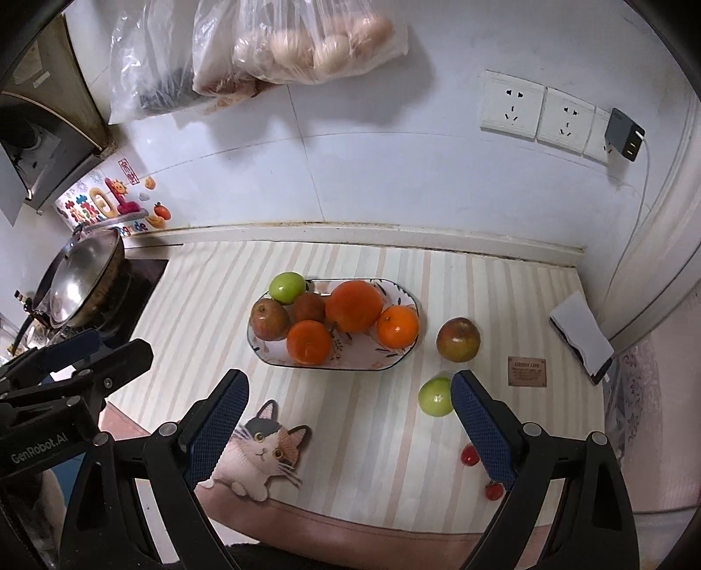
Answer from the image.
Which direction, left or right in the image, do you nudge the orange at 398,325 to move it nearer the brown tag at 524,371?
right

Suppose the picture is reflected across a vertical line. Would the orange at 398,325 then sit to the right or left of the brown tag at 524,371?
right

